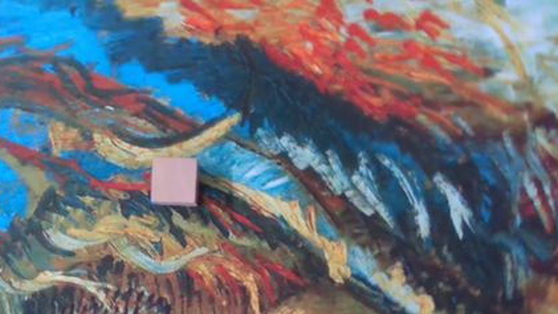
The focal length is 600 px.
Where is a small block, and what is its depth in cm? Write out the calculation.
Pixel: (174, 170)
Edges: (173, 205), (175, 157)
Size in the image = √((175 - 173)² + (205 - 157)²) = 48 px
Real size ≈ 3.1 cm
Distance = focal length × real size / size in the image = 600 × 3.1 / 48 = 38.8 cm
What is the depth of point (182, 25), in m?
0.424
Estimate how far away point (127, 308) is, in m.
0.419
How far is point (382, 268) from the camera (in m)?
0.413
